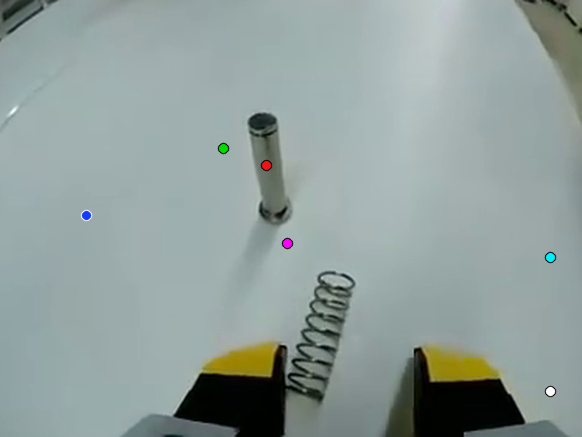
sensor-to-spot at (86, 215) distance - 173 mm
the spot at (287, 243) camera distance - 156 mm
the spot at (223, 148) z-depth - 196 mm
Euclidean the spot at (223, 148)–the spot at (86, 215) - 96 mm
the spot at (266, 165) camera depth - 135 mm
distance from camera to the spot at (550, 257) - 137 mm
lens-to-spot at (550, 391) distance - 99 mm
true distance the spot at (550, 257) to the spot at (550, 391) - 75 mm
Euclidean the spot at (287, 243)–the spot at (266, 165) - 41 mm
